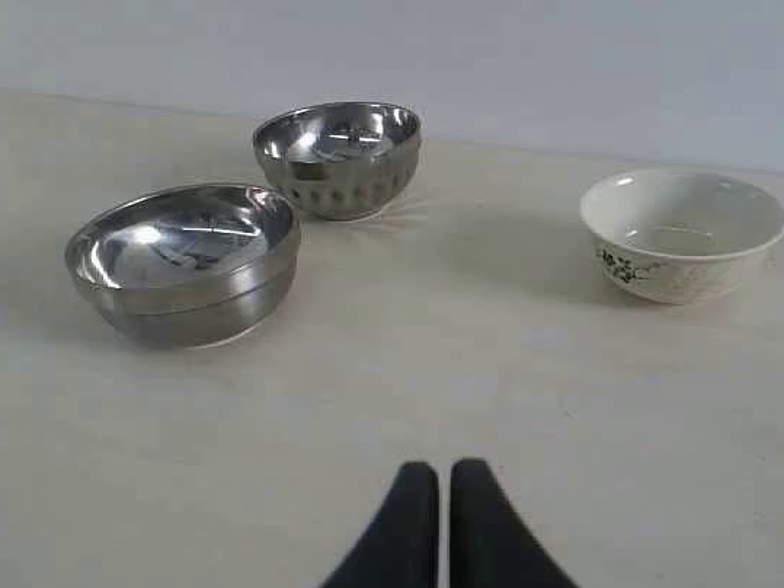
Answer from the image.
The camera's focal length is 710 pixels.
width across the plain steel bowl at (182, 261): 131mm
the plain steel bowl at (182, 261) depth (from camera): 479mm
sensor-to-white bowl at (684, 233) distance: 514mm
